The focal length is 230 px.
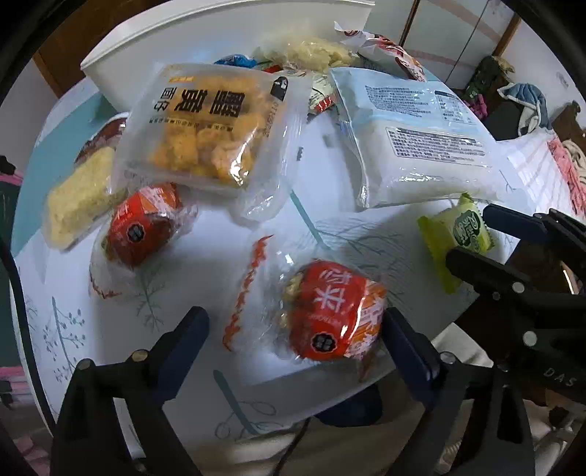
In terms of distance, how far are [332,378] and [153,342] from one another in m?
0.106

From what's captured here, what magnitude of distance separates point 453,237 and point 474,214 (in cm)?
3.9

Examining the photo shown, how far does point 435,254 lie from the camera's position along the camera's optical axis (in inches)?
4.36

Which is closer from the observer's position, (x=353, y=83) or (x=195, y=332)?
(x=195, y=332)

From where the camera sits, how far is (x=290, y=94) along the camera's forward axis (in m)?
0.112

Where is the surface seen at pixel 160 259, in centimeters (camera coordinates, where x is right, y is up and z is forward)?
(-8.0, -0.7, 12.1)

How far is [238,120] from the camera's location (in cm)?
10.1

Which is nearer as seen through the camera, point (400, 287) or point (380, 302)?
point (380, 302)

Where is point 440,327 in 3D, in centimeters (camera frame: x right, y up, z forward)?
(9.7, -5.1, 11.6)

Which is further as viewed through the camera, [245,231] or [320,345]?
[245,231]

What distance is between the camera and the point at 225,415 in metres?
0.098

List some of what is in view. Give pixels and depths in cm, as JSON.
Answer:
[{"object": "red-wrapped snack packet", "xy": [333, 315], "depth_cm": 8.8}, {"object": "yellow snack bag", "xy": [205, 128], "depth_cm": 9.8}]

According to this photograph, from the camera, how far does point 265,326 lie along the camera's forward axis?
0.114 metres

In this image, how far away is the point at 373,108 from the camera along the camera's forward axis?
0.130 m

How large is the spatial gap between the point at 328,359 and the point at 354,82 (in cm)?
18.8

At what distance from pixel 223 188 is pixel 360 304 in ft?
0.278

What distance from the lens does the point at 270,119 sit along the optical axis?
4.25 inches

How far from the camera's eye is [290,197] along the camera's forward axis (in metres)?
0.135
